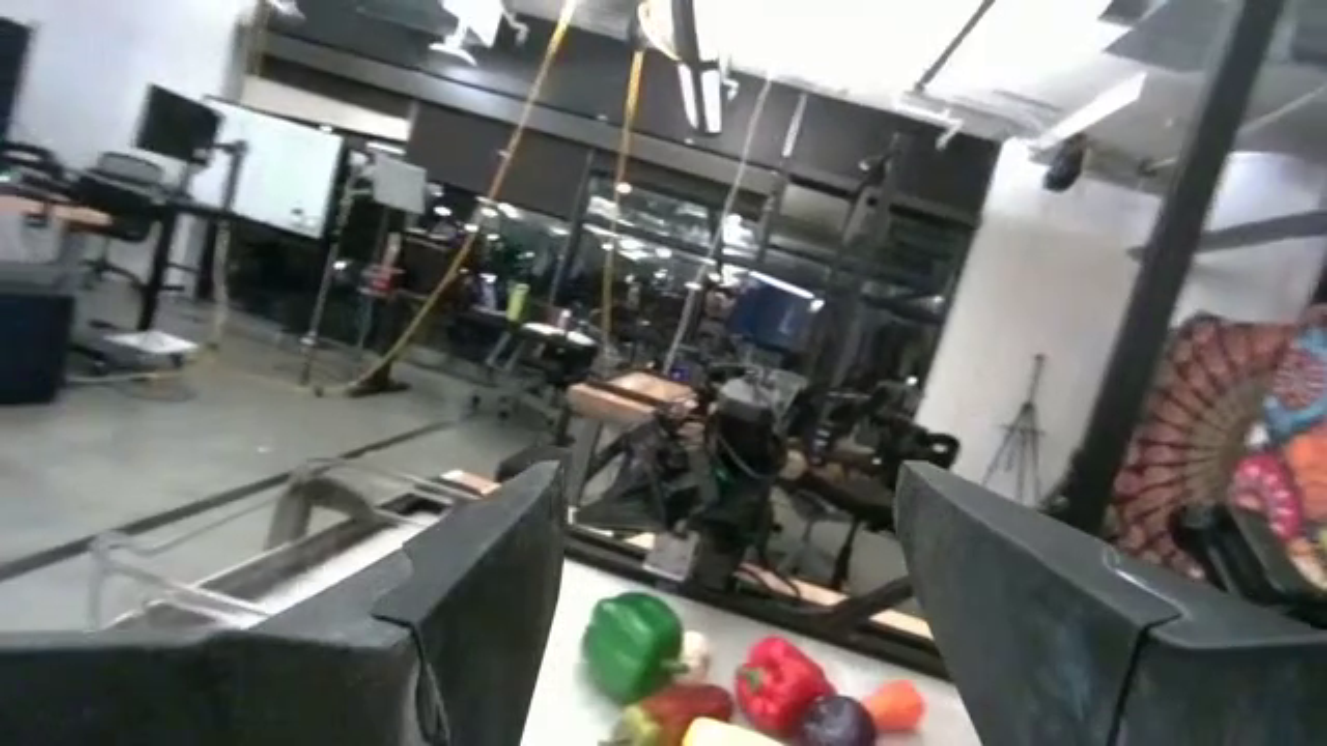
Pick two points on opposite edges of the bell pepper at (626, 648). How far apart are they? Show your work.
Actual size: about 7.9 cm
Endpoints: (583, 648), (681, 648)
Apparent size = 681 - 583 = 98 px
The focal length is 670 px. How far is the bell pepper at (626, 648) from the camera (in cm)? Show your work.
Distance = focal length * actual size / apparent size = 670 * 7.9 / 98 = 54.0 cm
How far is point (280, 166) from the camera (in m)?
4.322
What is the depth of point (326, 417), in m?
3.628
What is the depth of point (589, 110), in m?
4.521
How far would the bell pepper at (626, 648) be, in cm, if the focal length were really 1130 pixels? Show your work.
Distance = focal length * actual size / apparent size = 1130 * 7.9 / 98 = 91.1 cm
